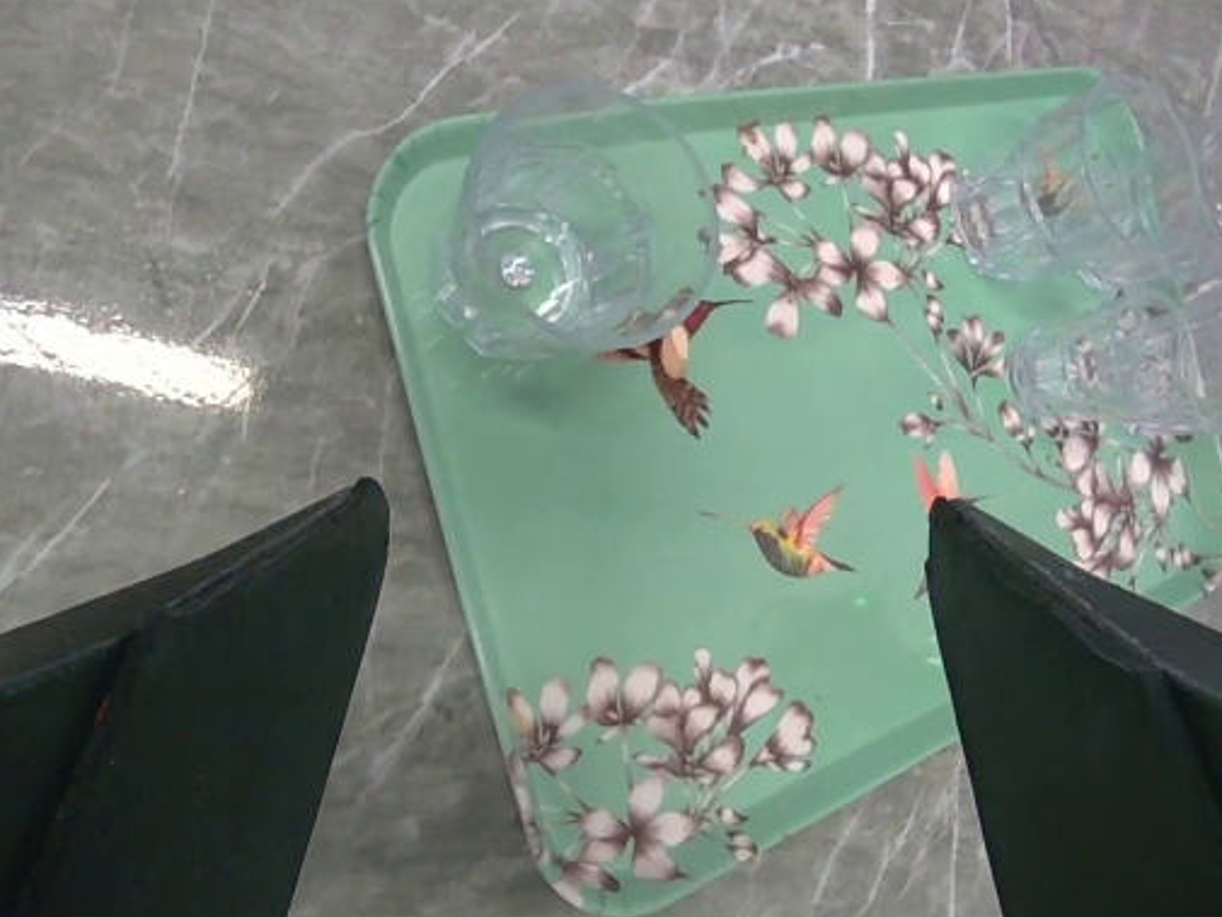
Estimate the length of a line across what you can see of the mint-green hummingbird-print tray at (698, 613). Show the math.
Actual size ≈ 31.0 cm
Edges: (732, 96), (900, 770)
Apparent size = √((900 - 732)² + (770 - 96)²) = 695 px
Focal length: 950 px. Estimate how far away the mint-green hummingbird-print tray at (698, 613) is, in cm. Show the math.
Depth = focal length · actual size / apparent size = 950 · 31.0 / 695 = 42.4 cm
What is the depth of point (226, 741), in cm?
10.0
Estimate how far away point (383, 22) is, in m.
0.360
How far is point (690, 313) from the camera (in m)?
0.404
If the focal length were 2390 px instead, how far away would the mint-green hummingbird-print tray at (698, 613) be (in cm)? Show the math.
Depth = focal length · actual size / apparent size = 2390 · 31.0 / 695 = 106.6 cm
